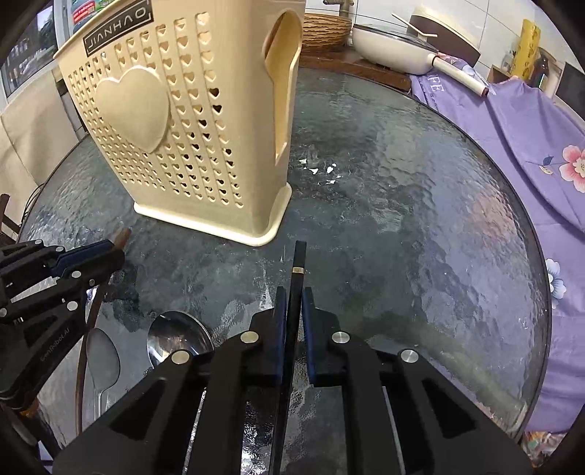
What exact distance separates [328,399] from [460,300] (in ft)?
0.40

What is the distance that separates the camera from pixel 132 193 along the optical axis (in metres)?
0.15

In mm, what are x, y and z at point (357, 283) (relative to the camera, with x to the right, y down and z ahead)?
(43, 31, 141)

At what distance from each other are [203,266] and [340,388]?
0.12 meters

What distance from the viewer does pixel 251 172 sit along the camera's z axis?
3.98 inches

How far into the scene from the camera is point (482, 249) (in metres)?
0.16

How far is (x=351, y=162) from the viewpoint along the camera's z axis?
0.21 m

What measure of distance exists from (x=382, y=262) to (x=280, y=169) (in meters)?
0.09

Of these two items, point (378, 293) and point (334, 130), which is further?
point (334, 130)

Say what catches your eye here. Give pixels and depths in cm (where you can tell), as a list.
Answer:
- black chopstick (297, 270): 12.9 cm
- woven basket (325, 27)
- white pan (395, 48)
- smaller spoon (102, 361)
- purple flowered cloth (529, 128)

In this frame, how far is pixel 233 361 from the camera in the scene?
0.06m

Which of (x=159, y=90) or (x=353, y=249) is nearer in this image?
(x=159, y=90)

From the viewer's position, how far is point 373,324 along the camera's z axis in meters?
0.13

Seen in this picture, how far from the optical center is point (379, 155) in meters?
0.22

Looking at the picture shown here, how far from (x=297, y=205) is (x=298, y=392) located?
0.13 m

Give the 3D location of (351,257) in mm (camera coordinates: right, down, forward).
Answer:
(41, 15, 152)

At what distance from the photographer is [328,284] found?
0.460 feet

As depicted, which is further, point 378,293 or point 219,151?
point 378,293
